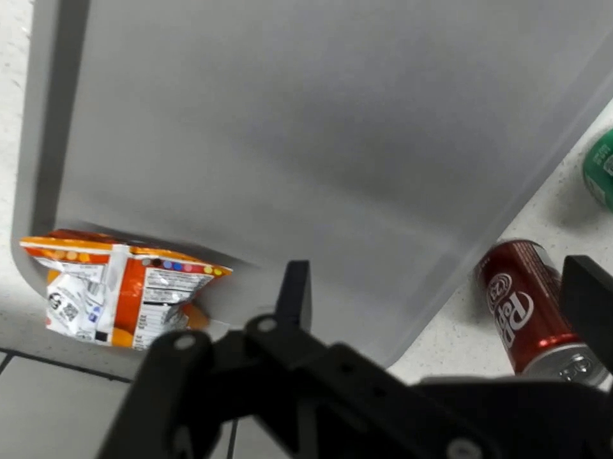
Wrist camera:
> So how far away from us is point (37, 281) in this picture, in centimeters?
The depth is 34.9 centimeters.
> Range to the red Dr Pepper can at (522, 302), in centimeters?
About 29.5 centimeters.
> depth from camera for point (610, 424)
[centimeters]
6.9 centimeters from the camera.
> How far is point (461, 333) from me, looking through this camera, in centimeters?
Looks like 40.8 centimeters.
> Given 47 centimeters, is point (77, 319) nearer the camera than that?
yes
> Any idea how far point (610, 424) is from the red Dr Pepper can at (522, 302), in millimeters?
About 246 millimeters apart.
